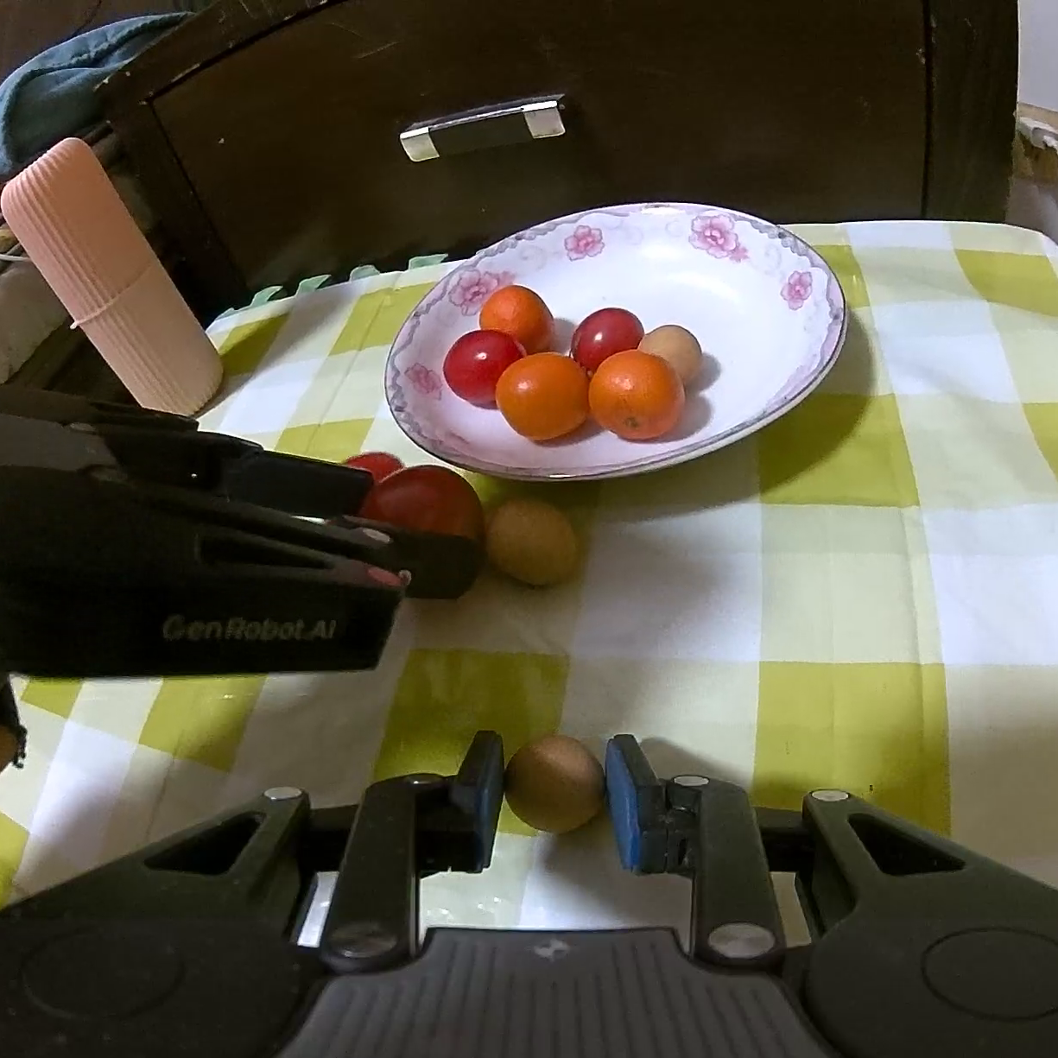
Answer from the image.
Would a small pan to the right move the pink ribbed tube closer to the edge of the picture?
yes
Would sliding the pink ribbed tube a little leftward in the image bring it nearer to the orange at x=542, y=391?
no
